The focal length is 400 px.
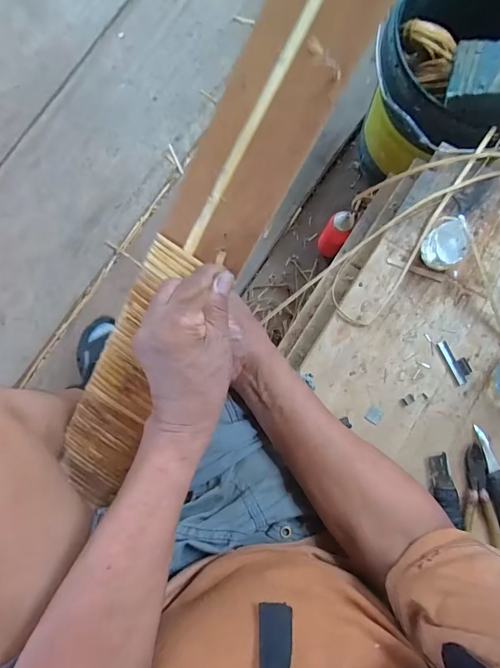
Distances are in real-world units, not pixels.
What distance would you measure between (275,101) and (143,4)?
0.906 meters

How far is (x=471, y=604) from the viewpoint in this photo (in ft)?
0.800

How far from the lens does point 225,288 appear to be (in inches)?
11.96

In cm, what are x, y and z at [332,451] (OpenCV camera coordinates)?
(7.1, 10.0, 33.8)

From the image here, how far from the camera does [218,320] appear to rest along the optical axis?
0.981 ft

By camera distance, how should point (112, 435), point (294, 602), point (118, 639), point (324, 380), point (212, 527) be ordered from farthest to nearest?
point (324, 380) > point (112, 435) > point (212, 527) > point (294, 602) > point (118, 639)

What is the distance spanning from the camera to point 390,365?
53.3cm

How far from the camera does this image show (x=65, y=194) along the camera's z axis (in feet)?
2.871

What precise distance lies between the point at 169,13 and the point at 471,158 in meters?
0.792

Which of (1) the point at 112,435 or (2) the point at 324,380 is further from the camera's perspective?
(2) the point at 324,380

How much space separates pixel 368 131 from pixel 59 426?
752 mm

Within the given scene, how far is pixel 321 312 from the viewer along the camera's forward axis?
2.011 ft

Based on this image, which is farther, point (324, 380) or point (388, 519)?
point (324, 380)

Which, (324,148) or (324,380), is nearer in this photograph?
(324,380)

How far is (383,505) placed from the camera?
0.317 metres

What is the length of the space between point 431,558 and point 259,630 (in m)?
0.134

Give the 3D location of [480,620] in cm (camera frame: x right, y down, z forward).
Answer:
(13.8, 17.2, 23.3)

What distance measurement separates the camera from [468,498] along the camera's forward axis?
1.647ft

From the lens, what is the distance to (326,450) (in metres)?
0.340

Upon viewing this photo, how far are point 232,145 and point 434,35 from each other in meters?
0.531

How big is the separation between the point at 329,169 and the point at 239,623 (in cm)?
87.8

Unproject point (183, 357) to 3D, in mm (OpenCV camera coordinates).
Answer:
(-45, 16, 275)

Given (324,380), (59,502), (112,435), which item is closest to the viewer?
(59,502)
